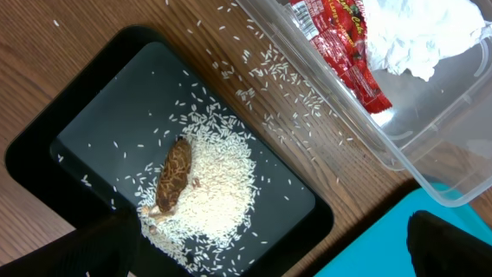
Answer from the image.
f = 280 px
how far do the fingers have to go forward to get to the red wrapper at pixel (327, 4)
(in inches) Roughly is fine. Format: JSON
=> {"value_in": 8}
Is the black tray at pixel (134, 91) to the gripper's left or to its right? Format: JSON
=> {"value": "left"}
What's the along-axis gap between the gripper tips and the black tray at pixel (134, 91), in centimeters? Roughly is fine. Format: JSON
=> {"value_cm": 19}
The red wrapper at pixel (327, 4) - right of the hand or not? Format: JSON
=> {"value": true}
